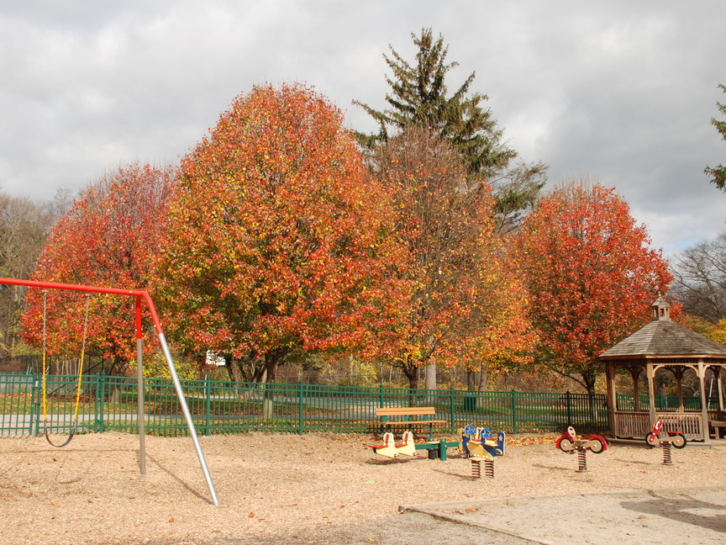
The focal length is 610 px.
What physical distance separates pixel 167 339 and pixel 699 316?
39.6 m

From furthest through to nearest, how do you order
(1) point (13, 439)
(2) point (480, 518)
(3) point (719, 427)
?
(3) point (719, 427)
(1) point (13, 439)
(2) point (480, 518)

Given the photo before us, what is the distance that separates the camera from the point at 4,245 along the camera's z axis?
132ft

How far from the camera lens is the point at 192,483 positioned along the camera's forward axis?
33.0ft

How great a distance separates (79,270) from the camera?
23.0 m

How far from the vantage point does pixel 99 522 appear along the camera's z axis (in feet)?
24.5

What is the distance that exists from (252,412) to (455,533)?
10.4 meters

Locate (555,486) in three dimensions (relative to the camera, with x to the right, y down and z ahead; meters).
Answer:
(3.36, 3.75, 10.65)

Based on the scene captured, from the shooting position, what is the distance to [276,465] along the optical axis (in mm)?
12595

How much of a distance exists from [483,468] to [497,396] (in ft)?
26.3

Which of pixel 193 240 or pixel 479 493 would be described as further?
pixel 193 240

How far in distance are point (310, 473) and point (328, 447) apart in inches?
148

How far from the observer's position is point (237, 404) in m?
16.1

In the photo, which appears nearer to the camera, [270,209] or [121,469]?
[121,469]

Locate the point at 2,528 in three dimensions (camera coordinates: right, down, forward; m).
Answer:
(-4.23, 3.00, 7.07)

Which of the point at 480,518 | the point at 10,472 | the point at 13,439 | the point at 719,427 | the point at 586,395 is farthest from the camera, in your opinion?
the point at 586,395

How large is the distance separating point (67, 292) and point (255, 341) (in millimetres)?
10021

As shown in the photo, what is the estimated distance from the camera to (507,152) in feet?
96.5

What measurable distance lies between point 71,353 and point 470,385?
1945cm

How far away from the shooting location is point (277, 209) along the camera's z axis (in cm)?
1681

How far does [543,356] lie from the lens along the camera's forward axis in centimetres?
2494

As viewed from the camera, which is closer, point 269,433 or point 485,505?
point 485,505

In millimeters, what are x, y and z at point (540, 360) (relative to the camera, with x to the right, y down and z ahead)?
(7290, 3602, 24954)
